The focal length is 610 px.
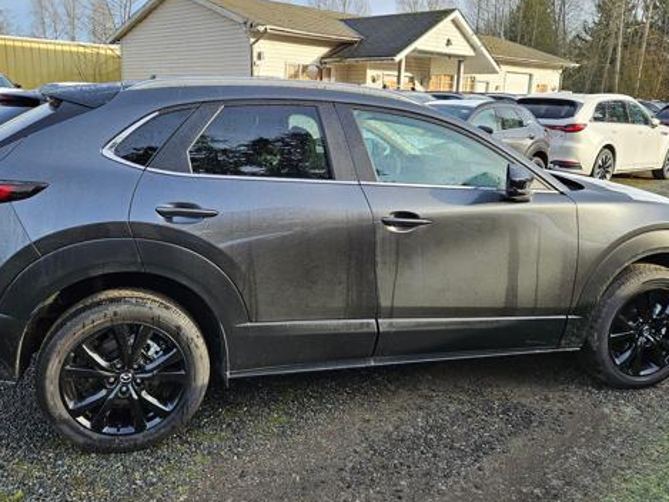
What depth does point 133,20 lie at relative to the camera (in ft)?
74.6

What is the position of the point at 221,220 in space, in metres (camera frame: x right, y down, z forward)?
(-0.52, -0.14, 2.80)

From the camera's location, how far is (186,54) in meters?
21.4

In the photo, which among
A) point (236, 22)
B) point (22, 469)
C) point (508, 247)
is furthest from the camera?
point (236, 22)

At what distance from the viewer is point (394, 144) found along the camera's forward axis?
326 cm

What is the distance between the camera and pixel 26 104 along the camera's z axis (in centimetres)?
356

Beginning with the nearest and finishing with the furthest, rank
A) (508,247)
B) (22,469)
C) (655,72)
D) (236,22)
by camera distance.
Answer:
(22,469) → (508,247) → (236,22) → (655,72)

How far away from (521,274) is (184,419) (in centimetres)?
192

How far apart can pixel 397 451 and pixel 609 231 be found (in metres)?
1.72

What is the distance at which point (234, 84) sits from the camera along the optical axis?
310 cm

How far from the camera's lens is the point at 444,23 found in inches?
900

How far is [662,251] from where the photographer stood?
142 inches

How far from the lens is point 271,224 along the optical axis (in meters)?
2.87

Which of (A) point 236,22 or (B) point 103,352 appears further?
(A) point 236,22

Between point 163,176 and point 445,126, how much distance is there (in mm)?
1538

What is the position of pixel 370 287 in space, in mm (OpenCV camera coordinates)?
(179, 183, 3093)

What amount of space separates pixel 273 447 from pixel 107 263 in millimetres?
1202

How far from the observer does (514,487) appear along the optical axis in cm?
277

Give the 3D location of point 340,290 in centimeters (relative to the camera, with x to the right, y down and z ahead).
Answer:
(3, 20, 306)

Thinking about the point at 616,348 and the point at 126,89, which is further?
the point at 616,348

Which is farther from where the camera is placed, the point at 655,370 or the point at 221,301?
the point at 655,370

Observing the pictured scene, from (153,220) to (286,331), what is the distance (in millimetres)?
847

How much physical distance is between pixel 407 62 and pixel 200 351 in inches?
931
